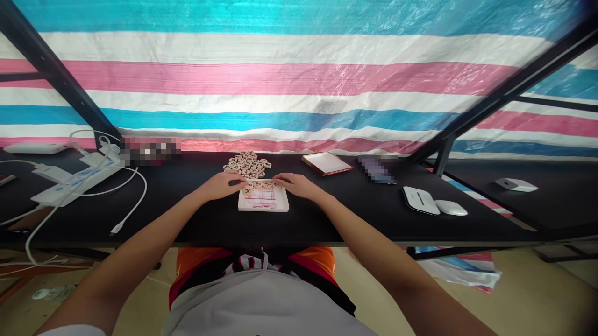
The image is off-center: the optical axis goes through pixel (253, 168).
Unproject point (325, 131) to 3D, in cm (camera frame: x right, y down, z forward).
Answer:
(23.2, -15.7, 47.9)

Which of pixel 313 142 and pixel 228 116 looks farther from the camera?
pixel 313 142

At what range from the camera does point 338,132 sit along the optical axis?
1.590 ft

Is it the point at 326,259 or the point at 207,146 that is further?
the point at 207,146

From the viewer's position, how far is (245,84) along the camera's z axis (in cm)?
34.1

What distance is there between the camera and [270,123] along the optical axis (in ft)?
1.485

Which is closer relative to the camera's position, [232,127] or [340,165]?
[232,127]

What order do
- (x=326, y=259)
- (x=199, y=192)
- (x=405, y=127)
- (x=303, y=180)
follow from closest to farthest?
(x=199, y=192), (x=303, y=180), (x=326, y=259), (x=405, y=127)

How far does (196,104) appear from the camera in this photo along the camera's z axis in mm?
377

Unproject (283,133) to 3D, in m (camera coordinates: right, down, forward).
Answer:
(0.094, -0.149, 0.476)

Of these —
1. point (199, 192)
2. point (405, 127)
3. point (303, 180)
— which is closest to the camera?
point (199, 192)

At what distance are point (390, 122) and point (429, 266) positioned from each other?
1.163 m

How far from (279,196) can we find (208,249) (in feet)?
0.907

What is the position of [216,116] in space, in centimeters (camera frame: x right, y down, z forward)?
(-10.4, -19.3, 41.2)

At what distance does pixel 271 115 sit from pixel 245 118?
0.074 metres

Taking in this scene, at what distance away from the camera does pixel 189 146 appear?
1.816 ft

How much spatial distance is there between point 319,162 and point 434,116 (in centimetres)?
35.2

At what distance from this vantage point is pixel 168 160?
0.550 metres

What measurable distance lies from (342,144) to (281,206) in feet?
1.351

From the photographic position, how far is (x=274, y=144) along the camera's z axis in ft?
1.719

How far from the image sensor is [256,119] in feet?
1.396

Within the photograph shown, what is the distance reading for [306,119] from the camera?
41.7cm

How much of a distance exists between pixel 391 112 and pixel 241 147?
471 millimetres
